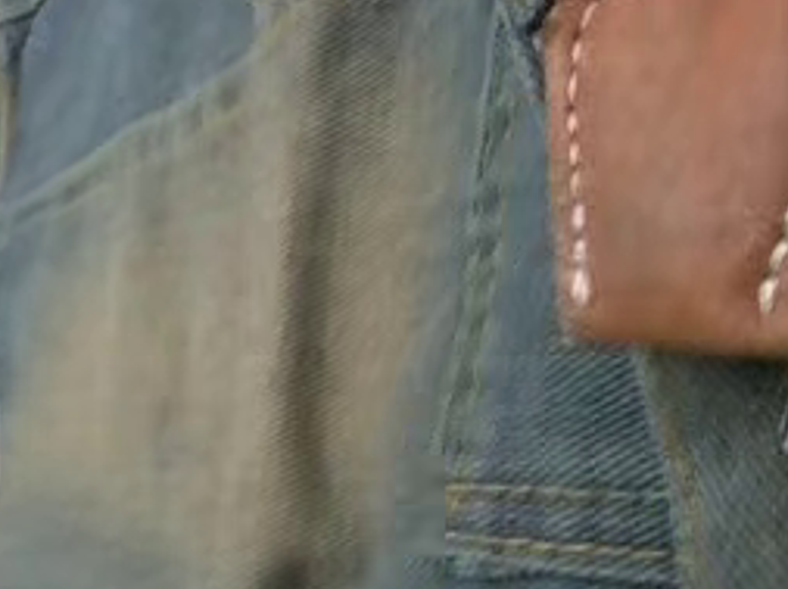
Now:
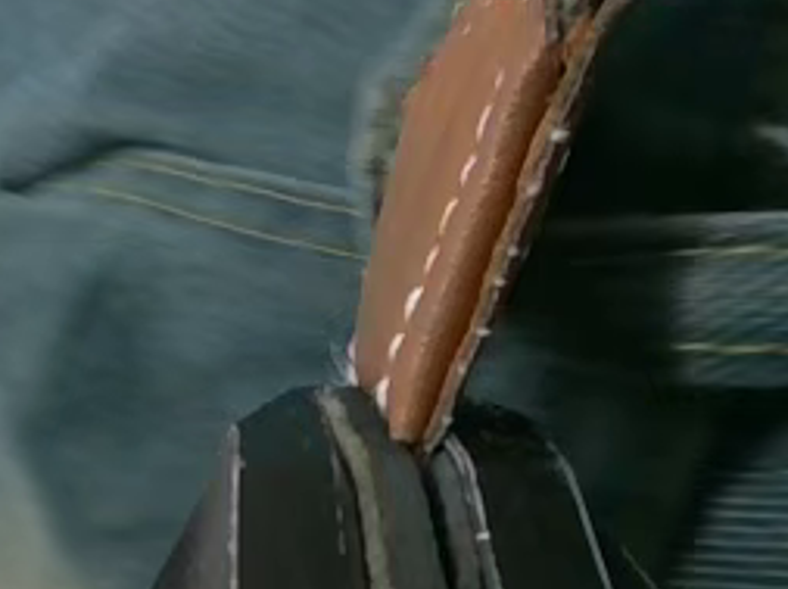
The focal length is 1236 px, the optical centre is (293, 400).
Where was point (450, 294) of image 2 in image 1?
moved
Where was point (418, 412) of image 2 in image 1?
moved
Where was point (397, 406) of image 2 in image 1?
moved
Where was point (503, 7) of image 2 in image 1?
moved
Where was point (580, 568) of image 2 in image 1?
on the gripper
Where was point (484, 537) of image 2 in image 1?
on the gripper
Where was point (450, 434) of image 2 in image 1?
on the gripper
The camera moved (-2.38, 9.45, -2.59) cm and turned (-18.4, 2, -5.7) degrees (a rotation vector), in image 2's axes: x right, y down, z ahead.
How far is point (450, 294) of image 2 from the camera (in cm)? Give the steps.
Match in image 1: it moved, so can't triangulate
Estimated depth: about 7.6 cm
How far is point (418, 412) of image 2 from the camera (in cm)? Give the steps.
Match in image 1: it moved, so can't triangulate
Estimated depth: about 7.7 cm
